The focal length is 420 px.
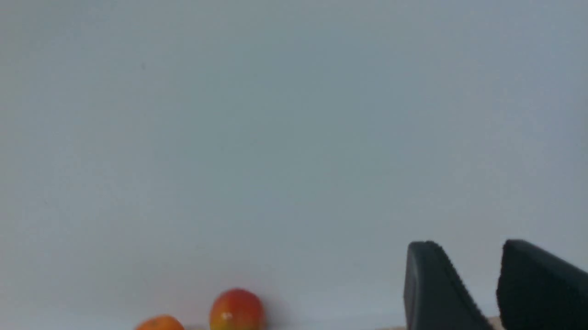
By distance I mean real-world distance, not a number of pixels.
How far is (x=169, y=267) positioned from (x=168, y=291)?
4.0cm

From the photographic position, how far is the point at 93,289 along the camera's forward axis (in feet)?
2.163

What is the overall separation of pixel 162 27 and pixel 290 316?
456mm

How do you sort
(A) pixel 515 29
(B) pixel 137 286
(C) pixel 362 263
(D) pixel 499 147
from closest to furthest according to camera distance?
(A) pixel 515 29, (D) pixel 499 147, (C) pixel 362 263, (B) pixel 137 286

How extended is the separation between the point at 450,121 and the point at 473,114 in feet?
0.100

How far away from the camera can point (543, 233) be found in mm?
571

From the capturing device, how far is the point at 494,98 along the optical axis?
54.2cm

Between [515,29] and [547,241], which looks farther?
[547,241]

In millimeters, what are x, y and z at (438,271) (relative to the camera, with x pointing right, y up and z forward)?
(31, -22, 94)

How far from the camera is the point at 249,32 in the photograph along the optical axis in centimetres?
54.9

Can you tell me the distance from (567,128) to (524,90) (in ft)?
0.247

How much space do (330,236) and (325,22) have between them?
0.968 ft

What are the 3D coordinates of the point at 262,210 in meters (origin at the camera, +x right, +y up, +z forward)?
(-0.059, -0.055, 0.605)

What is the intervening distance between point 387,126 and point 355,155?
5.7 centimetres

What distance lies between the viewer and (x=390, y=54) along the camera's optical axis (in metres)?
0.539

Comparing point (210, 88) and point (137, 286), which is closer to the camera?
point (210, 88)

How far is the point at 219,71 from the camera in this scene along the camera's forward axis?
56.7 cm

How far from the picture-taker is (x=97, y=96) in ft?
1.959

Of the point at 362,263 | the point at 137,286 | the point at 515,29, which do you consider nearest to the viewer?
the point at 515,29

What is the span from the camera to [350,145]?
1.876ft

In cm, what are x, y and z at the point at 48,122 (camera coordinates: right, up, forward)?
(-37.4, 7.4, 61.4)

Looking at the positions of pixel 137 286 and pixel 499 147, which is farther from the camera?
pixel 137 286

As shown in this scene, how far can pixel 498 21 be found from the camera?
52.1cm
